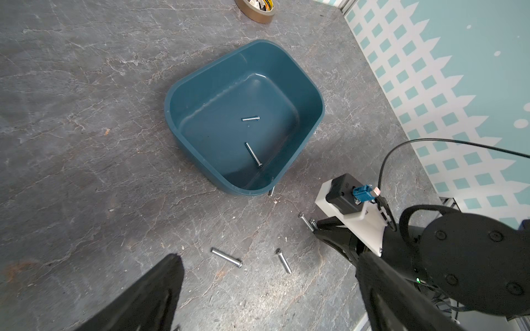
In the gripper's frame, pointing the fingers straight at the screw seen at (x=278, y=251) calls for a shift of 1.7 cm to the right and 14.4 cm down.
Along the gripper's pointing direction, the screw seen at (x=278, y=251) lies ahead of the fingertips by 12.3 cm.
